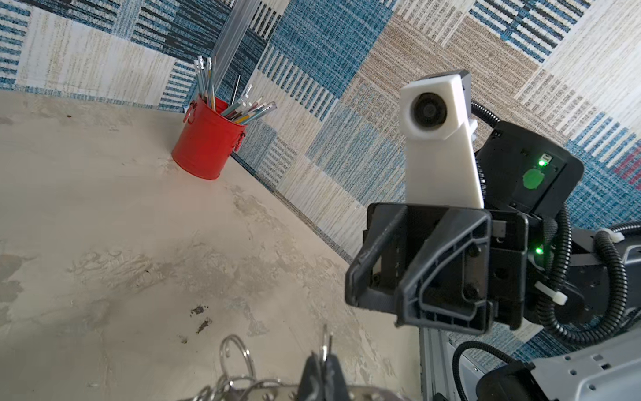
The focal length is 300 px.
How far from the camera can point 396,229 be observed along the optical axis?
18.2 centimetres

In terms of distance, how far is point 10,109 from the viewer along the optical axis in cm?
38.0

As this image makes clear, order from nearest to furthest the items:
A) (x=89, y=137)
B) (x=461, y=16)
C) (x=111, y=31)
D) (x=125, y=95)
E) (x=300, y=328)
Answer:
(x=300, y=328), (x=89, y=137), (x=111, y=31), (x=461, y=16), (x=125, y=95)

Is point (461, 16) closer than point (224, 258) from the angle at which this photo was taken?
No

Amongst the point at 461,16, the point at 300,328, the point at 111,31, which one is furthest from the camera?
the point at 461,16

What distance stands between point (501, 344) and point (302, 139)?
0.61 metres

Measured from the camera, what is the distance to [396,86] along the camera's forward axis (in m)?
0.62

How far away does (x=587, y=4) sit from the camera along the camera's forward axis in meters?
0.50

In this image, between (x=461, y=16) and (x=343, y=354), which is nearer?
(x=343, y=354)

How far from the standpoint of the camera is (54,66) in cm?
46.6

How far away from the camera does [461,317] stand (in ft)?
0.51

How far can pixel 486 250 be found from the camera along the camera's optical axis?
16.4cm

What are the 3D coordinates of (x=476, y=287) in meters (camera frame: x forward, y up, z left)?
(0.163, -0.045, -0.086)

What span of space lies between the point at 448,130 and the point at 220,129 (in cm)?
41.5

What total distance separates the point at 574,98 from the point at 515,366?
17.78 inches

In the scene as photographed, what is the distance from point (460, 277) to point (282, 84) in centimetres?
63.5

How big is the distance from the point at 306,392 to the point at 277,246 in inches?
17.89

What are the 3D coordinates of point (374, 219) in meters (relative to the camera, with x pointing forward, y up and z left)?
(0.185, -0.011, -0.033)

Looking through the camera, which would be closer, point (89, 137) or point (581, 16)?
point (89, 137)

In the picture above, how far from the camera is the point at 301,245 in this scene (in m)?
0.58

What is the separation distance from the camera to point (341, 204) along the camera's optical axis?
2.301ft

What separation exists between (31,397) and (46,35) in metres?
0.47

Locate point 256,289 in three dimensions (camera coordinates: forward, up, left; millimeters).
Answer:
(410, -114, 89)
